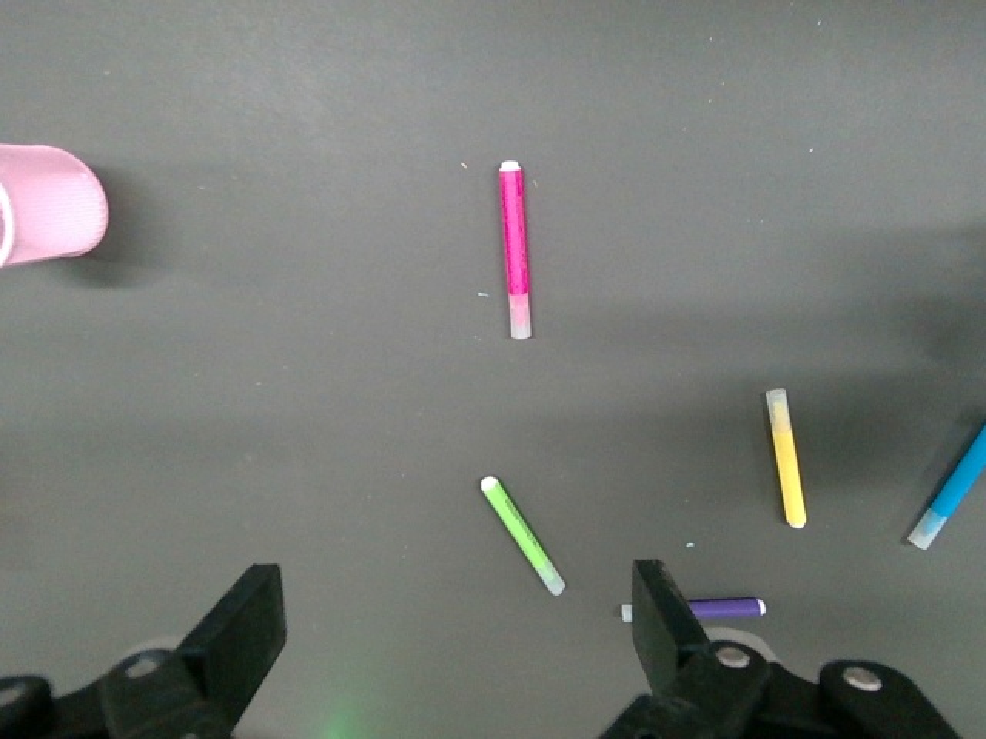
Query: If this photo were rotated 180 degrees, would the cup at (53,199) end up right of centre?
Result: yes
Query: Taking error as where the robot ended minus where it should be, in image x increasing rightward: if it should be at the pink marker at (512,176) but ended at the cup at (53,199), is the error positive or negative?
Result: negative
Query: A crop window starts centred on the image; to move it farther from the yellow marker at (795,514), should it slide left or right?
Result: left
Query: If the image were spun half a turn in its own plane, would the yellow marker at (795,514) lie to the right or left of the pink marker at (512,176)?
Result: left
Query: If pixel rows were numbered from the bottom of the photo upward, which of the yellow marker at (795,514) or the pink marker at (512,176) would sit on a higher-numbered row?
Result: the pink marker
